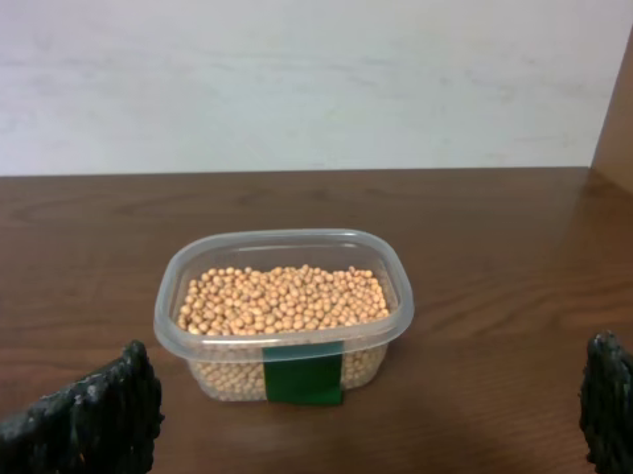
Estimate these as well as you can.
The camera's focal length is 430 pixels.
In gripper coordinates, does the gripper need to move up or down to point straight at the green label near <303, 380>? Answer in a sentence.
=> In the tool frame, pointing straight at the green label near <303, 380> requires the gripper to move down.
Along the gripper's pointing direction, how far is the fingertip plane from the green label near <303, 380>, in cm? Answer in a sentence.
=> Measured along the approach axis, the fingertips are short of the green label near <303, 380> by 12.9 centimetres.
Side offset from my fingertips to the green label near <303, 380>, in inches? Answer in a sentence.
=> I need to move sideways to line up with the green label near <303, 380>, and the move is 1.4 inches left.
